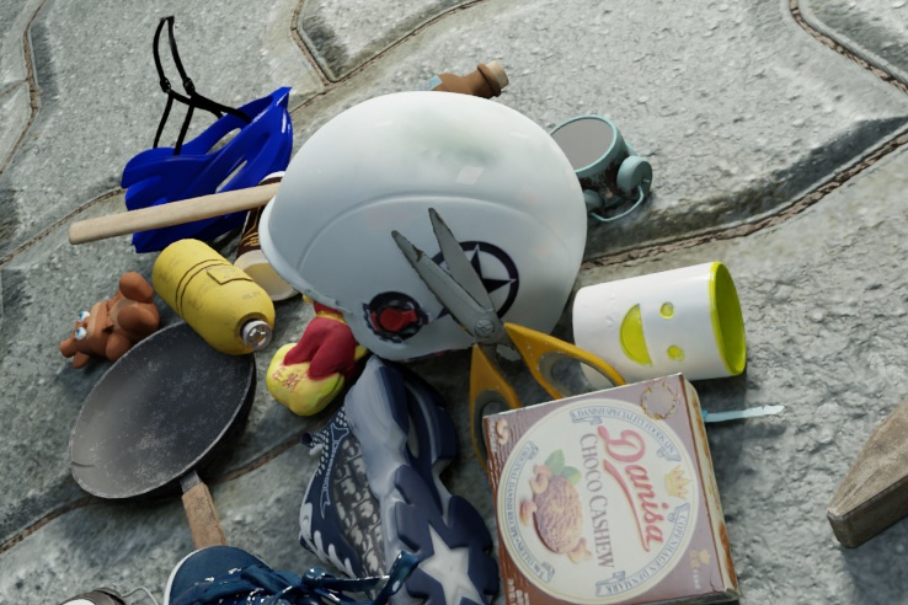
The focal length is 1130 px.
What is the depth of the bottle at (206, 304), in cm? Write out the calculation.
Opposite edges: (165, 248), (267, 345)
Real span parallel to the image plane ≈ 13.2 cm
Apparent span = √((267 - 165)² + (345 - 248)²) = 141 px
Depth = focal length × real span / apparent span = 1130 × 13.2 / 141 = 105.8 cm
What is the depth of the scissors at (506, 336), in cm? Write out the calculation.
Opposite edges: (433, 209), (554, 399)
Real span parallel to the image plane ≈ 16.4 cm
Apparent span = √((554 - 433)² + (399 - 209)²) = 225 px
Depth = focal length × real span / apparent span = 1130 × 16.4 / 225 = 82.4 cm
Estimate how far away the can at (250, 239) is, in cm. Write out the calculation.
Opposite edges: (266, 176), (282, 302)
Real span parallel to the image plane ≈ 12.8 cm
Apparent span = √((282 - 266)² + (302 - 176)²) = 127 px
Depth = focal length × real span / apparent span = 1130 × 12.8 / 127 = 113.9 cm
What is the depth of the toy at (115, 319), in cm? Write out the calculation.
Opposite edges: (71, 365), (152, 287)
Real span parallel to the image plane ≈ 11.8 cm
Apparent span = √((152 - 71)² + (365 - 287)²) = 112 px
Depth = focal length × real span / apparent span = 1130 × 11.8 / 112 = 119.1 cm
